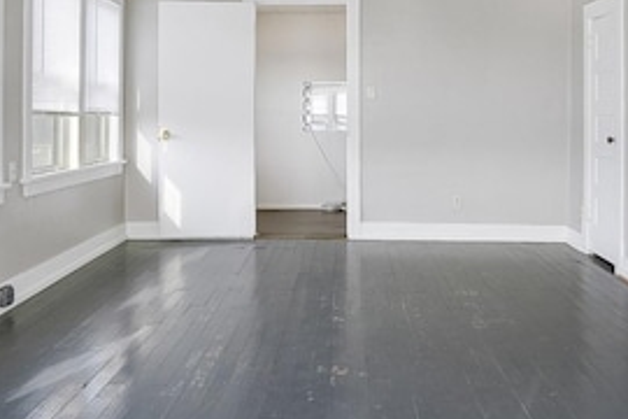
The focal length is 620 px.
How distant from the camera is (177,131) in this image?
5505 millimetres

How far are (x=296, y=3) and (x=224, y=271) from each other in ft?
8.14

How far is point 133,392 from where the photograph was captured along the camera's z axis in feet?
8.83

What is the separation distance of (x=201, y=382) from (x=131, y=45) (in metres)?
3.74

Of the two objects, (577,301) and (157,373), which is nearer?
(157,373)

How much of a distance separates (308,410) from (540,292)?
2227mm

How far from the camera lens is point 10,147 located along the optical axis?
12.4 ft

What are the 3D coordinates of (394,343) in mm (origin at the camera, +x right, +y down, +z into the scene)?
(406, 657, 3267)

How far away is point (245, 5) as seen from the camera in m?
5.30

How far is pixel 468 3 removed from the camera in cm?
536

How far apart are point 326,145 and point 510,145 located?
2517mm

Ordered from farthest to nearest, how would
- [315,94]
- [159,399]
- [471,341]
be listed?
[315,94] > [471,341] > [159,399]

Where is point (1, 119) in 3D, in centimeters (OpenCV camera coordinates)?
(-184, -54, 363)

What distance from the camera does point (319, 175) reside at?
752 centimetres

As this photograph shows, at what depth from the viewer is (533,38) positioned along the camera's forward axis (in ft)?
17.6

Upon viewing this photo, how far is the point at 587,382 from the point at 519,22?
11.7 feet

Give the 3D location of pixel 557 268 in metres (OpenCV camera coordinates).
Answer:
(1.82, 0.42, 4.76)

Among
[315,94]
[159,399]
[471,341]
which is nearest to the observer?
[159,399]

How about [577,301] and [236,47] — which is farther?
[236,47]

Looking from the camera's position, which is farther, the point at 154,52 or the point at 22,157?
the point at 154,52

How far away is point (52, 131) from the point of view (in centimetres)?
447

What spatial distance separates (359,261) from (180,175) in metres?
1.81

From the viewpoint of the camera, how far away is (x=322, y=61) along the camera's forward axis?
7358mm
